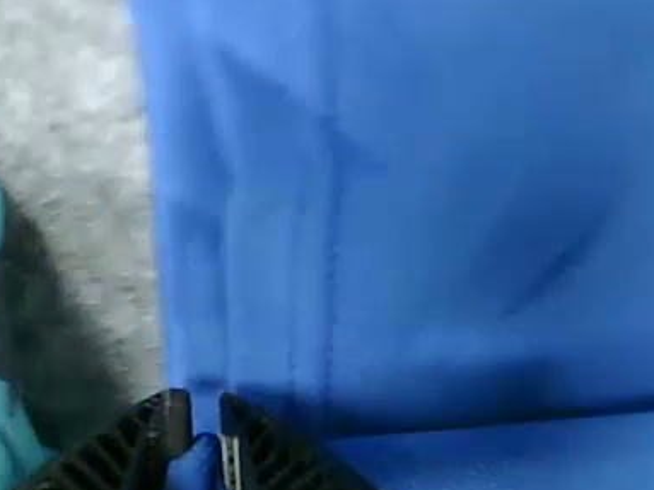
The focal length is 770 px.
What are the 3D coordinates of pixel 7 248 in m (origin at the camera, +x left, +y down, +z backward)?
(0.052, 0.000, -0.122)

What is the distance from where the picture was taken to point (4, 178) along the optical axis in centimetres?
11.7

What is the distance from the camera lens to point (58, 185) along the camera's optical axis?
0.389ft

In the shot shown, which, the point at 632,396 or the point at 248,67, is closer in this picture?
the point at 248,67

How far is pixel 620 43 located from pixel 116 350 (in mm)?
90

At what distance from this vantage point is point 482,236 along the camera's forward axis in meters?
0.121

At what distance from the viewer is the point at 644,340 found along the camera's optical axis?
0.424 feet

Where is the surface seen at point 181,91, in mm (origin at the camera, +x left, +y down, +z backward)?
(20, -21, -108)

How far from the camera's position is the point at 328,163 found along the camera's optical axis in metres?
0.114

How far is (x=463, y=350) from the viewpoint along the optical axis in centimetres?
12.8

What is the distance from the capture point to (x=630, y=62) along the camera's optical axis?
11.2cm

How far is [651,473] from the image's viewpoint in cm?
13.1

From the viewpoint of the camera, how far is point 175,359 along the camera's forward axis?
0.125 m

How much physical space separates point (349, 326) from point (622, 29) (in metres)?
0.056

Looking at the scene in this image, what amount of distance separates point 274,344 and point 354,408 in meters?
0.018

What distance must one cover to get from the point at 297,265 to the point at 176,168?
24 mm

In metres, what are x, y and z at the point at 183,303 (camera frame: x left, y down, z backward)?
(0.023, 0.009, -0.121)

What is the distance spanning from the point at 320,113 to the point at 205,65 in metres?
0.017

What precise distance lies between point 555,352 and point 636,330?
1.2 cm
